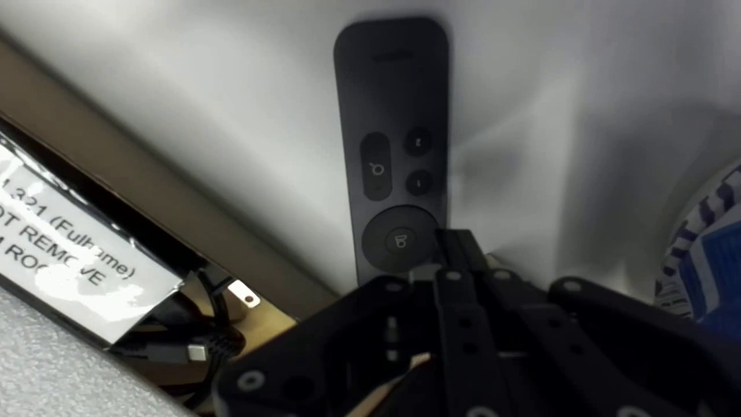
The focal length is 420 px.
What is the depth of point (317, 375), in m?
0.09
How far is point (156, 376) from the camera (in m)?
0.19
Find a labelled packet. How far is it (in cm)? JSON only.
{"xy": [75, 249], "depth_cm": 14.8}
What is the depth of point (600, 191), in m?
0.22
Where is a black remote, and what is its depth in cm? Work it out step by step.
Pixel: (394, 99)
Edge pixels: (344, 154), (447, 143)
Apparent size = sqrt((447 - 344)^2 + (154 - 143)^2) = 104 px
Actual size ≈ 4.6 cm
Depth = focal length * actual size / apparent size = 420 * 4.6 / 104 = 18.6 cm
